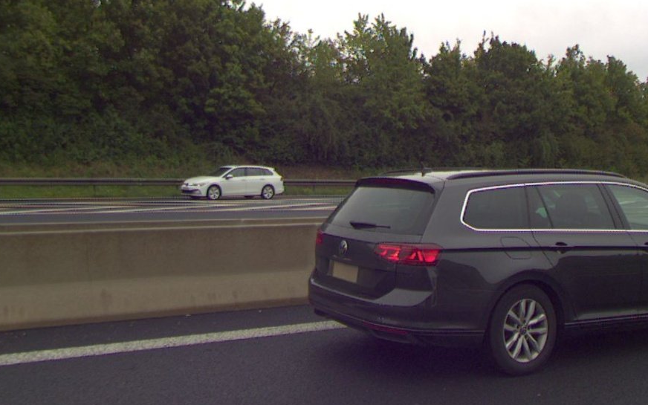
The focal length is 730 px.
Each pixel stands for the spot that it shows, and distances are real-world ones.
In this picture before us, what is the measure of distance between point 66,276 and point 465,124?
4918 cm

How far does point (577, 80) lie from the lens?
64.0 m

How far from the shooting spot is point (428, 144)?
52.5 metres

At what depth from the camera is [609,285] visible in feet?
18.8

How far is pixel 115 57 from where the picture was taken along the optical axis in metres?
38.4

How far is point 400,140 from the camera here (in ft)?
164

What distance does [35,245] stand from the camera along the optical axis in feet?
21.8

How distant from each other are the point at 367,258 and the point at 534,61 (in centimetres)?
5936

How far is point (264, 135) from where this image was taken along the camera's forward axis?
43555 millimetres

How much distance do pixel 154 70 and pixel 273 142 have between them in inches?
324

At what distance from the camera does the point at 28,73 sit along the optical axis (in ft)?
115

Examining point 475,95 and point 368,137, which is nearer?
point 368,137

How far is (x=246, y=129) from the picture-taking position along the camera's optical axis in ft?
139

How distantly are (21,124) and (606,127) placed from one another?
49.3m

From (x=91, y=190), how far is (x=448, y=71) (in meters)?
31.1

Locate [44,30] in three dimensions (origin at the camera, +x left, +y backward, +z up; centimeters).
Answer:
(1422, -3710, 847)

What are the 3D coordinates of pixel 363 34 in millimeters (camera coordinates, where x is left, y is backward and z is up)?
(-2642, -49127, 10978)

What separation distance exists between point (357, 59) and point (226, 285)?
45.2 m

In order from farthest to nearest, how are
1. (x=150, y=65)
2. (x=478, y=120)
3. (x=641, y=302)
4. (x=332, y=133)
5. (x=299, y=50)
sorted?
(x=478, y=120) > (x=299, y=50) > (x=332, y=133) > (x=150, y=65) > (x=641, y=302)

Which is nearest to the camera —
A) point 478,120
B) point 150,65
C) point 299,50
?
point 150,65

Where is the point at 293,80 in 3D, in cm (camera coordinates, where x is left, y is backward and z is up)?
(197, -4757, 768)

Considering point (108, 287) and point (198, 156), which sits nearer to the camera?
point (108, 287)
